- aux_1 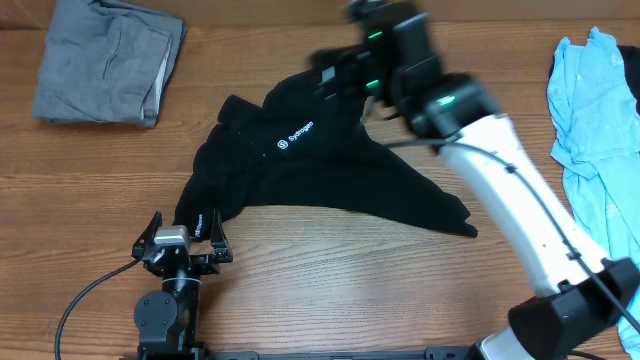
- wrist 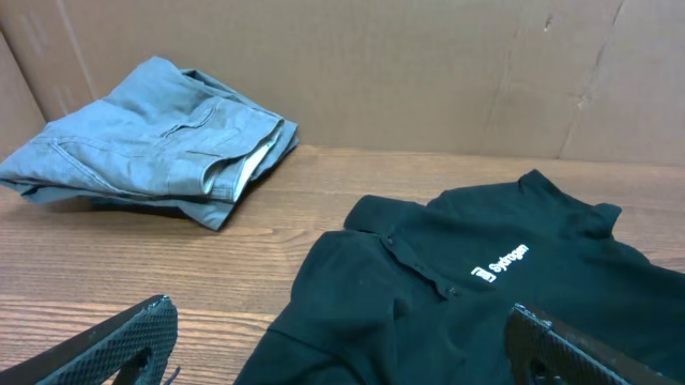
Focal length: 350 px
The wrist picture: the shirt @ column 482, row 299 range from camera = 30.8 cm.
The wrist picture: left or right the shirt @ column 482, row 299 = Right.
